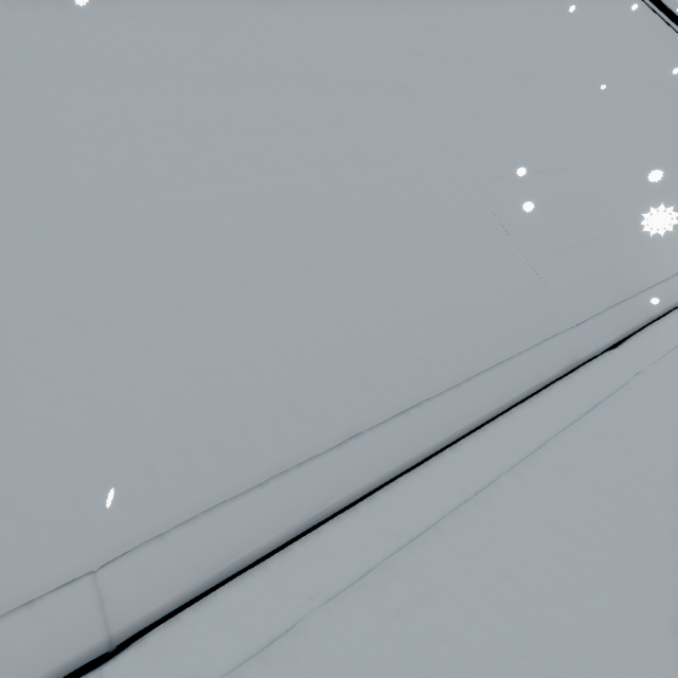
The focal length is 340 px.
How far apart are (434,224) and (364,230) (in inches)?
38.8

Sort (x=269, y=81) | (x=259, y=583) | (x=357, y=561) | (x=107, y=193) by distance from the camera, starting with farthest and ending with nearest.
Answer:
(x=269, y=81) → (x=107, y=193) → (x=357, y=561) → (x=259, y=583)

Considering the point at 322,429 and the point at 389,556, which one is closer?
the point at 389,556

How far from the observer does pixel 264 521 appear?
222 cm

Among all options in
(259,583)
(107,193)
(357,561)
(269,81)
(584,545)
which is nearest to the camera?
(259,583)

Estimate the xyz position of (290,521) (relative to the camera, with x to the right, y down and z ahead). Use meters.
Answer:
(-0.32, 1.23, 2.27)

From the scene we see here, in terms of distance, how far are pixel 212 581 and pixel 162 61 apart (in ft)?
16.7

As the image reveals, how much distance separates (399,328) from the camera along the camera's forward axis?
3318 millimetres

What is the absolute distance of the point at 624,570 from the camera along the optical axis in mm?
2691

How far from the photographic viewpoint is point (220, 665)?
68.1 inches

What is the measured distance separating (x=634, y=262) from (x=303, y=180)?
16.9 feet

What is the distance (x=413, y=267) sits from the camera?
370 centimetres

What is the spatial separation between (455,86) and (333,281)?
490 centimetres

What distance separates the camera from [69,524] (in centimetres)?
200

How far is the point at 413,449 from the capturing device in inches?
109

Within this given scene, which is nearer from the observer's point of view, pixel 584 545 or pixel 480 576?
pixel 480 576

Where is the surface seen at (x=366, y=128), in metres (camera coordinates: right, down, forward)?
(0.36, -2.78, 4.49)

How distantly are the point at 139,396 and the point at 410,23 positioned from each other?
308 inches

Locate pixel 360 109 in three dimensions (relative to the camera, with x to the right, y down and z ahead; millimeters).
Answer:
(297, -3137, 4637)

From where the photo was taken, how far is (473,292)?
12.6 ft

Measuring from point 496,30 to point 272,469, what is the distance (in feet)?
32.9

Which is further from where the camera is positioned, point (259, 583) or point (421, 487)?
point (421, 487)

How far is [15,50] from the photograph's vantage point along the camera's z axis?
3.28 metres
